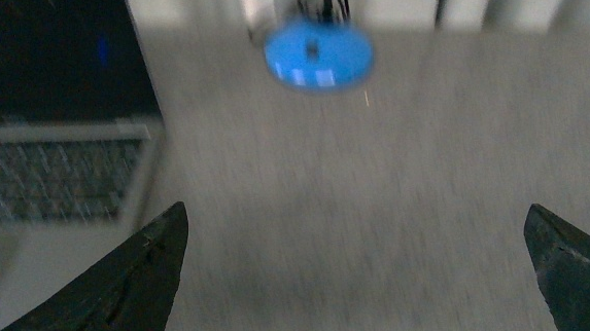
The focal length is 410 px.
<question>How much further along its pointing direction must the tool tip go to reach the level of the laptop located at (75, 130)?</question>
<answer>About 0.28m.</answer>
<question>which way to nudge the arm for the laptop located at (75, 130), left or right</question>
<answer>Left.</answer>
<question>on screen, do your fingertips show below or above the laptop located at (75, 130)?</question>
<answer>Below.</answer>
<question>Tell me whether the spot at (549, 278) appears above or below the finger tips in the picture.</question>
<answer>Below.</answer>
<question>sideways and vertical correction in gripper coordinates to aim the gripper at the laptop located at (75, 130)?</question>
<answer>0.26m to the left, then 0.15m down.</answer>
